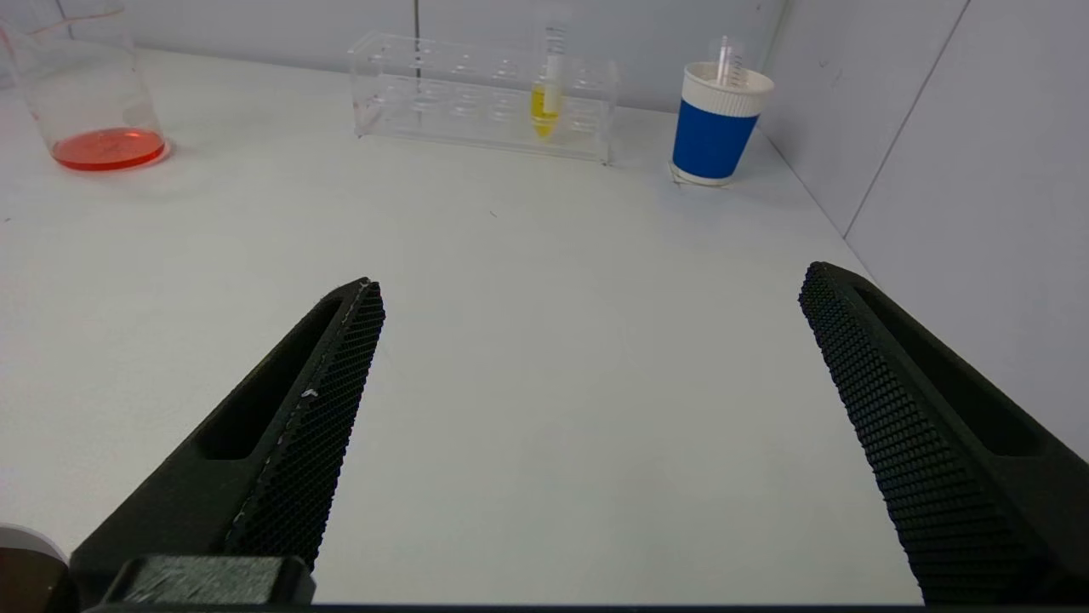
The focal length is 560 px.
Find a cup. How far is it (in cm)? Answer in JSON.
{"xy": [720, 107], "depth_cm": 46.1}
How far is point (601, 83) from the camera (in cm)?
64.9
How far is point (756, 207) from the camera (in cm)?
49.0
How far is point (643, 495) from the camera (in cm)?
24.9
